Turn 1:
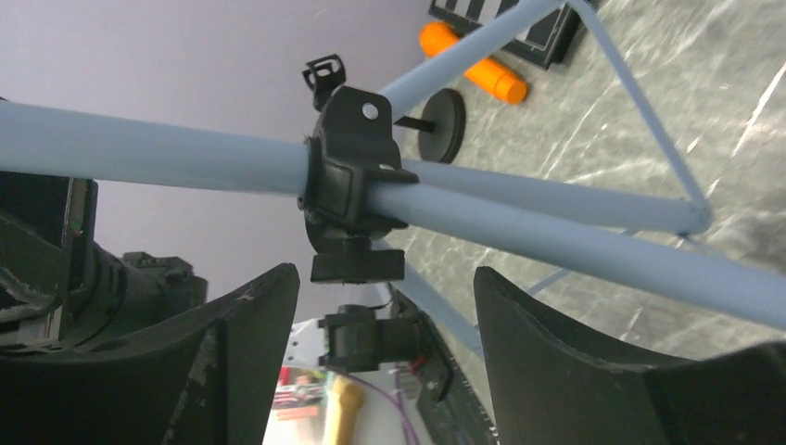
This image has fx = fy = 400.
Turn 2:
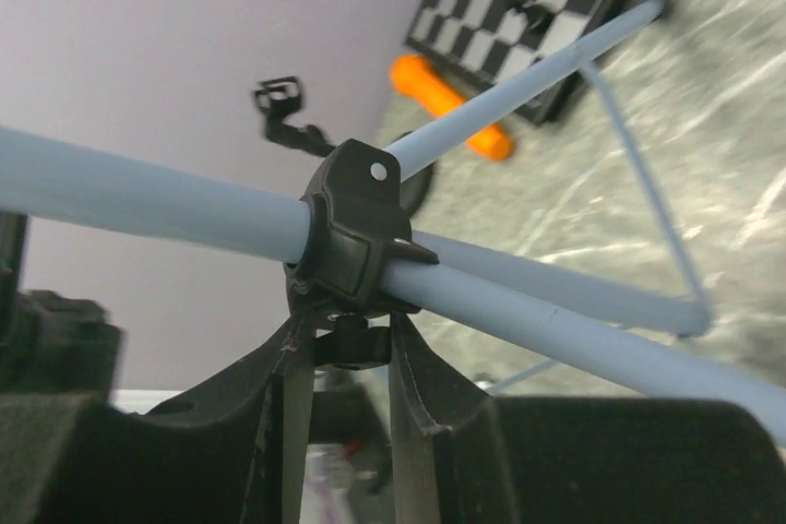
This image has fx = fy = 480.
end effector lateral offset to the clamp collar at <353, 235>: 0.1 centimeters to the right
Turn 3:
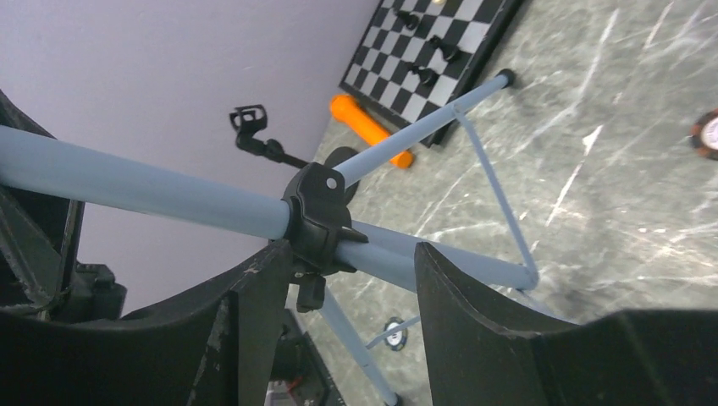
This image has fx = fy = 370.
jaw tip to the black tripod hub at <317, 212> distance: 2.7 centimeters
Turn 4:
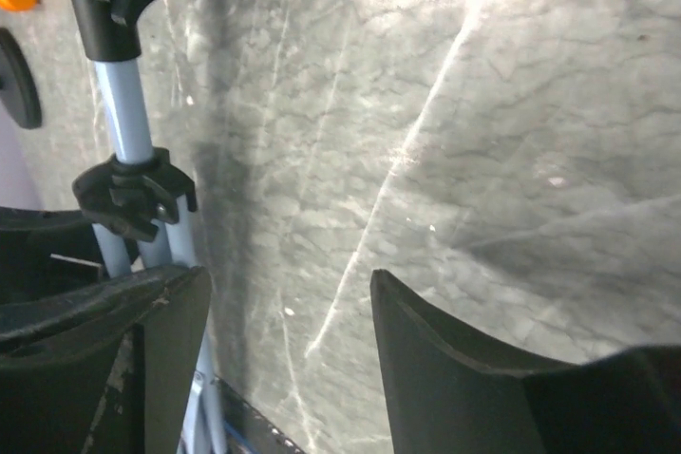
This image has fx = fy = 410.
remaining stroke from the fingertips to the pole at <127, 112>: 8.6 centimeters
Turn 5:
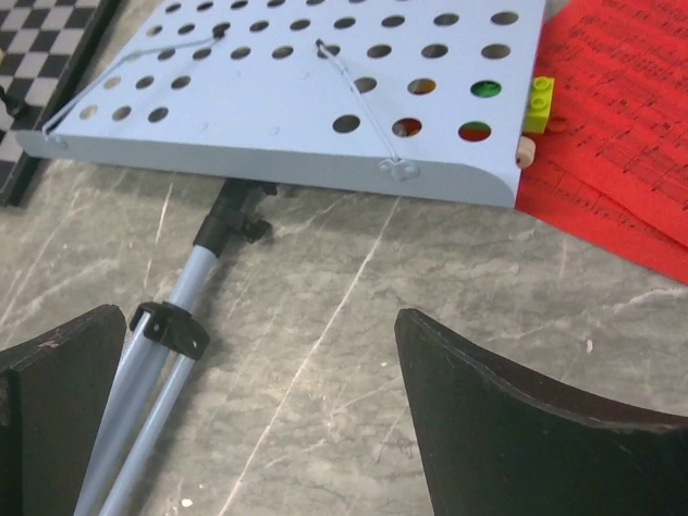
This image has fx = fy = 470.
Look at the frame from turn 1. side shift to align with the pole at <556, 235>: 4.7 centimeters to the right
